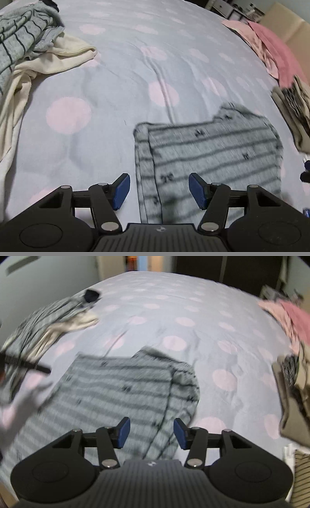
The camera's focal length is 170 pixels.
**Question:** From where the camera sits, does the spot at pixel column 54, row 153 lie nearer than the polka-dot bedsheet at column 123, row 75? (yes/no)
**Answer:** Yes.

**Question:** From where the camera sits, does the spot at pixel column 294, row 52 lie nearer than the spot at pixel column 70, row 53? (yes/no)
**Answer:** No.

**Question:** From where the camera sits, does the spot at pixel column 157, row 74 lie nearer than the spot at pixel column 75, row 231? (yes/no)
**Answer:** No.

